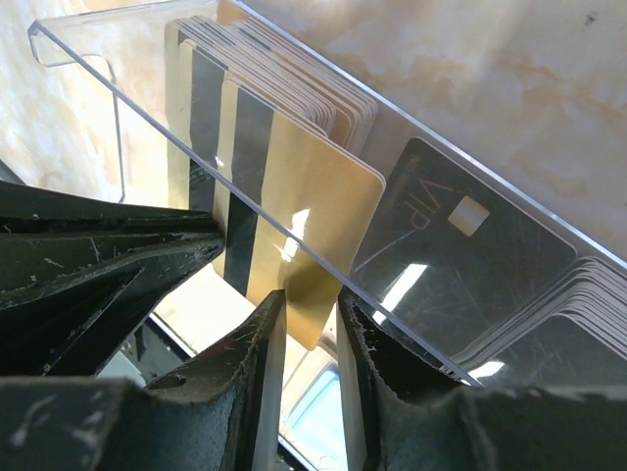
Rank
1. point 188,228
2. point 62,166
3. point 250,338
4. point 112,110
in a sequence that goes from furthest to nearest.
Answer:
1. point 62,166
2. point 112,110
3. point 188,228
4. point 250,338

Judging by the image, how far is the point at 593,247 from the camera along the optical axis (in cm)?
10.6

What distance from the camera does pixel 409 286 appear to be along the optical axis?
149 mm

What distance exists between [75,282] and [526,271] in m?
0.118

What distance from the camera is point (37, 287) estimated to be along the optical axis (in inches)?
3.58

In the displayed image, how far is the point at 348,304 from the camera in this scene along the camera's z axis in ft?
0.409

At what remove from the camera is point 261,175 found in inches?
4.32

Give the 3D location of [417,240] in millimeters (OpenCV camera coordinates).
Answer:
(34, 2, 137)

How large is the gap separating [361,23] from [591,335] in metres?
0.097

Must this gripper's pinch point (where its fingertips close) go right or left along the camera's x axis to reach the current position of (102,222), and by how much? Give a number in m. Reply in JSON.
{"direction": "left", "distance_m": 0.058}

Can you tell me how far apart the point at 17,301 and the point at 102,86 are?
0.171 metres

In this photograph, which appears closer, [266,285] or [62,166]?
[266,285]

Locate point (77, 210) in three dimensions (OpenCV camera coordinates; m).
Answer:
(-0.063, -0.007, 0.114)

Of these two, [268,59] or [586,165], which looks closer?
[586,165]

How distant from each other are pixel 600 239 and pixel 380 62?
7.6 cm

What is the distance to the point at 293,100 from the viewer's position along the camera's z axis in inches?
4.43

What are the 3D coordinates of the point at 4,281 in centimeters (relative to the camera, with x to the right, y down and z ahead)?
(-6.1, 0.9, 8.5)

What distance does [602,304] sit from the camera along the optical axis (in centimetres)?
9.4

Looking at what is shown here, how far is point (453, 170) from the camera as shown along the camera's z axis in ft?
0.388

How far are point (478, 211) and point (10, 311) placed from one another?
12.4 cm

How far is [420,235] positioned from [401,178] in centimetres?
2.0

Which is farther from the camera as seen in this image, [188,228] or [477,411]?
[188,228]

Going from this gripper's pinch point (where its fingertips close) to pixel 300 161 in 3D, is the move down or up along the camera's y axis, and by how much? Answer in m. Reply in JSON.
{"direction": "up", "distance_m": 0.040}

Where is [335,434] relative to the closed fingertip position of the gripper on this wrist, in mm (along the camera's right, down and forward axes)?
(14, 95, 97)

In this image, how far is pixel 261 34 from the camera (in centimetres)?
13.0

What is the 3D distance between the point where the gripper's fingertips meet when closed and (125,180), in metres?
0.169

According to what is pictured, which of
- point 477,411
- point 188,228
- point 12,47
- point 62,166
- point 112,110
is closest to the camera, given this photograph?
point 477,411
